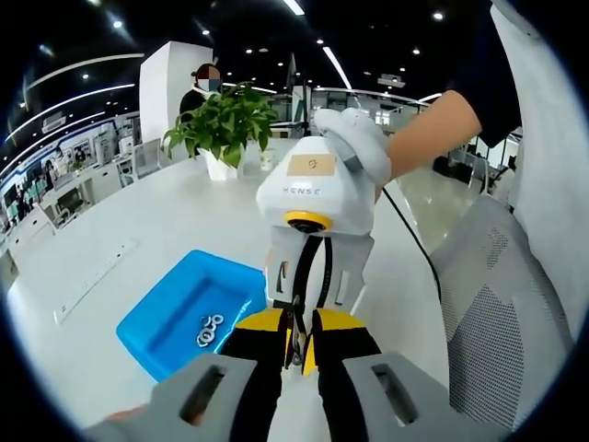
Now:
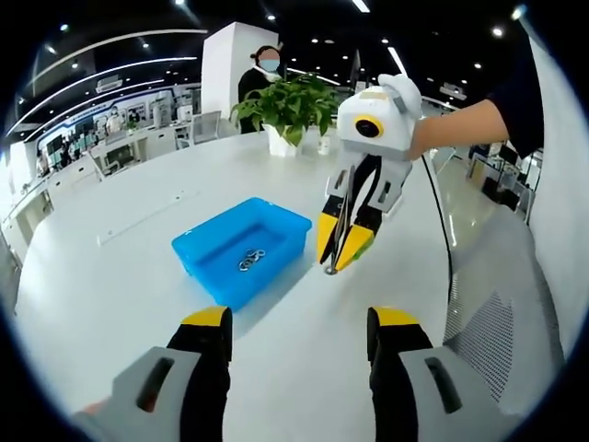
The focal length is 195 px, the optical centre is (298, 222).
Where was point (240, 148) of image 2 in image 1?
[180, 179]
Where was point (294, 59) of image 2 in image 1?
[229, 73]
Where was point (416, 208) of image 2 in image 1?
[380, 213]
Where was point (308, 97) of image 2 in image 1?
[243, 110]
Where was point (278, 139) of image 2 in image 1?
[216, 163]
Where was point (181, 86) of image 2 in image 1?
[122, 116]
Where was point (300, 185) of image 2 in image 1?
[247, 214]
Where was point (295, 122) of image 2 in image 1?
[232, 140]
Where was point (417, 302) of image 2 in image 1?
[411, 330]
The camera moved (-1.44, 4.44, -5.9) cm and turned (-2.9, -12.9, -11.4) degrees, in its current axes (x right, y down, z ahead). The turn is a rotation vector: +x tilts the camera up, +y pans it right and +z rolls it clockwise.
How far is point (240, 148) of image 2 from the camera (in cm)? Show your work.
Same point in image 1: (180, 179)
Lens distortion: too large to triangulate
Estimated depth ≈ 83.7 cm
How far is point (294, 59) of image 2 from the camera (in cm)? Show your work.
Same point in image 1: (229, 73)
Lens distortion: too large to triangulate
Estimated depth ≈ 390.3 cm
